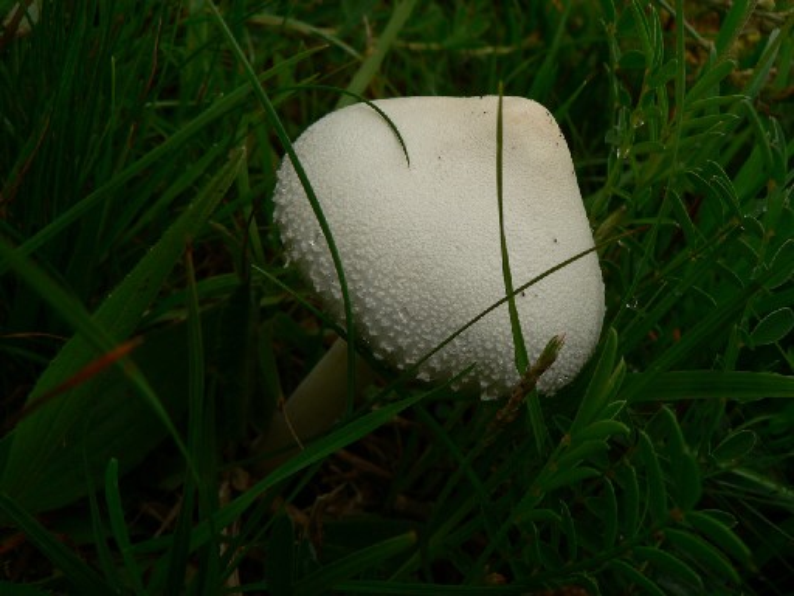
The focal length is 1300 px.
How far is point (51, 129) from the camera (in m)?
0.294
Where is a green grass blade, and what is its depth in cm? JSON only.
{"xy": [503, 246], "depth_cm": 26.0}
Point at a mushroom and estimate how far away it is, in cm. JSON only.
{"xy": [442, 239], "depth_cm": 27.6}
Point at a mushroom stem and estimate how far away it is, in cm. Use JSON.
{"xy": [310, 407], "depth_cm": 33.7}
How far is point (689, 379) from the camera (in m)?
0.283
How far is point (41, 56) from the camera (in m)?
0.295
